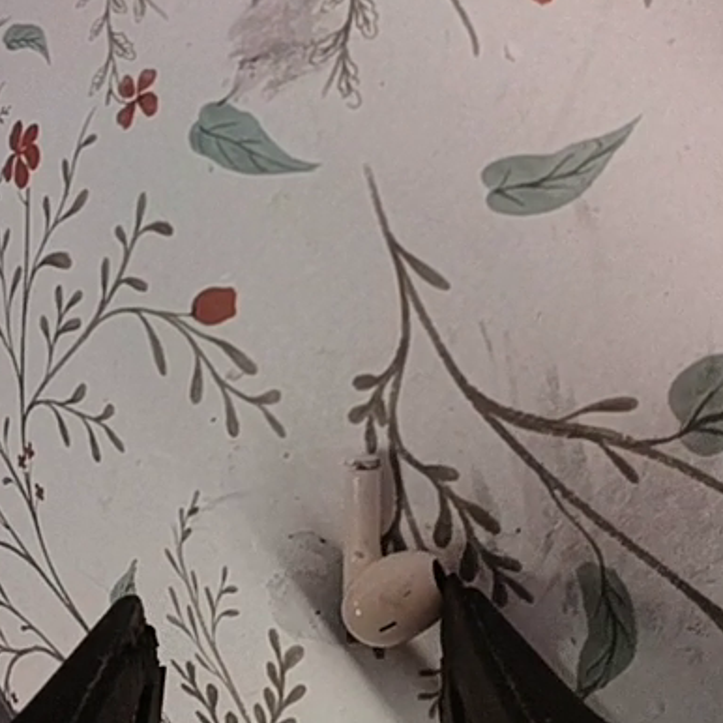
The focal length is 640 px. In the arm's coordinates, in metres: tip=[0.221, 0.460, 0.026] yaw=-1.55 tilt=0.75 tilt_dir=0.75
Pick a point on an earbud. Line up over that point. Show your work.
Earbud: pixel (392, 594)
Going straight down, the gripper lands at: (344, 593)
Gap right in the image ≈ 0.013 m
Gap up in the image ≈ 0.005 m
Image right, in the arm's axes = (cos(yaw), sin(yaw)) = (cos(-1.55), sin(-1.55)) = (0.021, -1.000)
Image up, in the arm's axes = (-sin(yaw), cos(yaw)) = (1.000, 0.021)
Move = gap right · image right + gap up · image up = 0.013 · (0.021, -1.000) + 0.005 · (1.000, 0.021) = (0.005, -0.013) m
Goal = tip + move = (0.221, 0.460) + (0.005, -0.013) = (0.226, 0.447) m
Distance to move = √(0.005² + (-0.013)²) = 0.014 m
Lined up before the move (within 0.02 m)? 0.014 < 0.02, so yes
